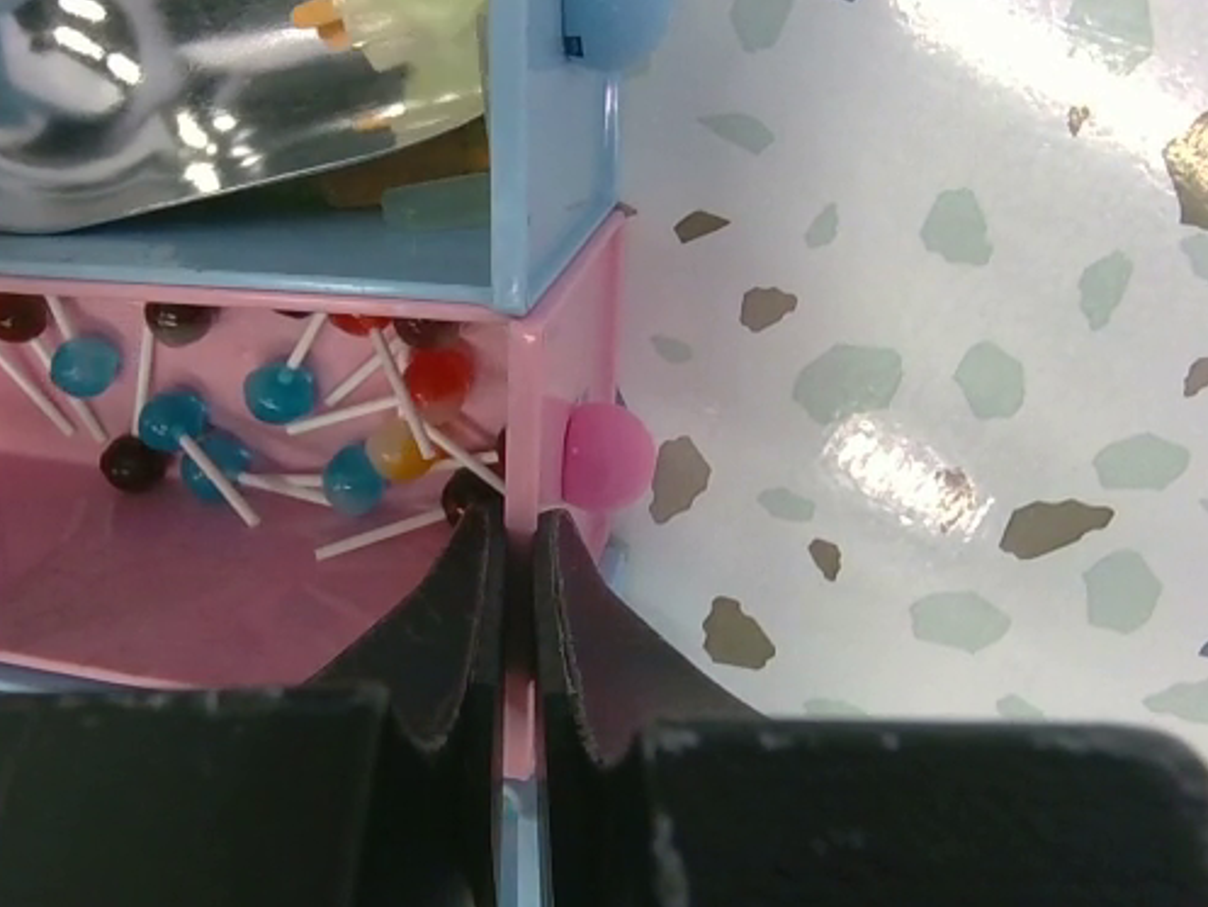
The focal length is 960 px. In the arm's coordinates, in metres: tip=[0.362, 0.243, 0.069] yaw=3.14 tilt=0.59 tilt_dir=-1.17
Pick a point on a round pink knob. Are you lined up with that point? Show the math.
Round pink knob: at (604, 451)
Going straight down, the gripper lands at: (593, 410)
Offset right in the picture ≈ 0.011 m
Offset up in the picture ≈ 0.010 m, after correcting for the viewing angle (in raw pixels, the point is below the landing spot)
Picture right, in the arm's axes = (cos(yaw), sin(yaw)) = (cos(3.14), sin(3.14)) = (-1.000, 0.002)
Picture up, in the arm's axes = (-sin(yaw), cos(yaw)) = (-0.002, -1.000)
Move = offset right · picture right + offset up · picture up = 0.011 · (-1.000, 0.002) + 0.010 · (-0.002, -1.000) = (-0.011, -0.010) m
Target = tip + move = (0.362, 0.243) + (-0.011, -0.010) = (0.351, 0.233) m
Length of the move = √((-0.011)² + (-0.010)²) = 0.015 m
Lined up (within 0.02 m)? 0.015 < 0.02, so yes
